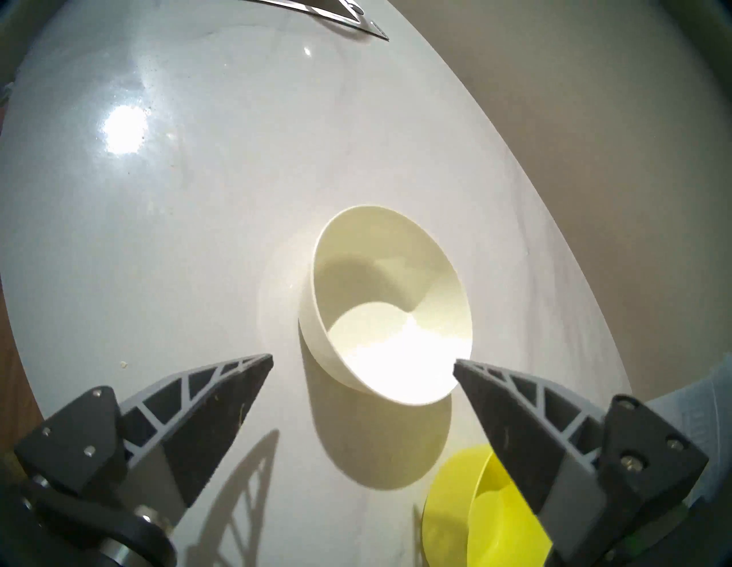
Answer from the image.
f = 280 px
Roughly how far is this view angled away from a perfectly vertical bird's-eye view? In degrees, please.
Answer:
43 degrees
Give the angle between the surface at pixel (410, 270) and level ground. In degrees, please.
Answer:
82 degrees
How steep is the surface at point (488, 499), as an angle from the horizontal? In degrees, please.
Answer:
1 degree
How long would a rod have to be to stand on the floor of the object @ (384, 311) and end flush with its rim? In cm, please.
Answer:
4 centimeters
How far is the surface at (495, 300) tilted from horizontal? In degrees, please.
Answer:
0 degrees
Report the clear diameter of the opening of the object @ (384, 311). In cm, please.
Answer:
11 centimeters
